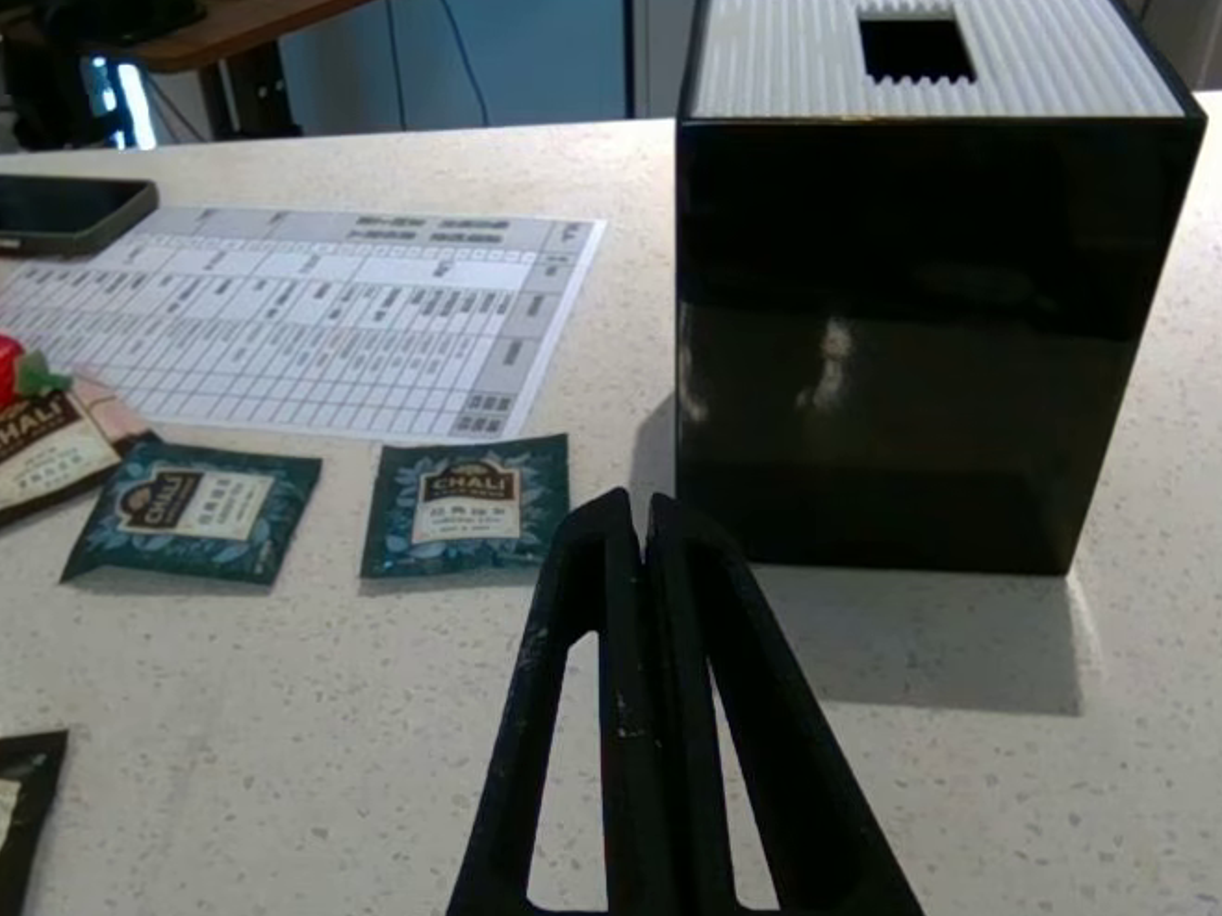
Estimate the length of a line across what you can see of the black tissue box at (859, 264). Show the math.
Actual span ≈ 13.1 cm
Edge pixels: (676, 256), (1157, 279)
Span in the image = √((1157 - 676)² + (279 - 256)²) = 482 px
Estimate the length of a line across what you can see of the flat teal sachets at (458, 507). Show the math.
Actual span ≈ 7.2 cm
Edge pixels: (371, 514), (567, 500)
Span in the image = √((567 - 371)² + (514 - 500)²) = 196 px
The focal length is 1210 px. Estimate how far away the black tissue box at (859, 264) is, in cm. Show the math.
Depth = focal length · actual span / span in the image = 1210 · 13.1 / 482 = 32.9 cm
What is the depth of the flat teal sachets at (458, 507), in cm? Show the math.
Depth = focal length · actual span / span in the image = 1210 · 7.2 / 196 = 44.4 cm
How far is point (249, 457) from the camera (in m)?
0.473
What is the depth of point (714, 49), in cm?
36.1
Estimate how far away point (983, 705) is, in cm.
35.8
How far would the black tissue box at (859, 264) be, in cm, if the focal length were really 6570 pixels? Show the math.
Depth = focal length · actual span / span in the image = 6570 · 13.1 / 482 = 178.6 cm
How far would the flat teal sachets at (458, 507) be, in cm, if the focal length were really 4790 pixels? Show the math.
Depth = focal length · actual span / span in the image = 4790 · 7.2 / 196 = 176.0 cm
